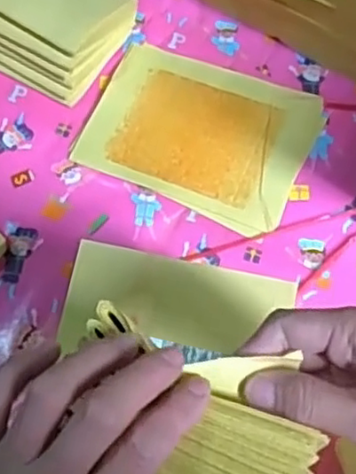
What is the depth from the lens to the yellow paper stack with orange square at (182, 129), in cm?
71.7
